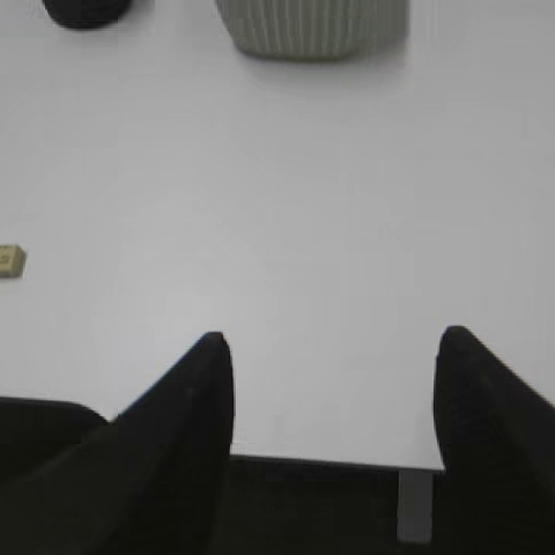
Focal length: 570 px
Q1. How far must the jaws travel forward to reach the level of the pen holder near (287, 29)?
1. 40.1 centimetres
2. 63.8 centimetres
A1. 1.

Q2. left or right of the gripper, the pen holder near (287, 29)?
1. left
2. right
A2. 1.

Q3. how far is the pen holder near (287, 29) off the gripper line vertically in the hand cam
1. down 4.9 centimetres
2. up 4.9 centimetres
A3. 2.

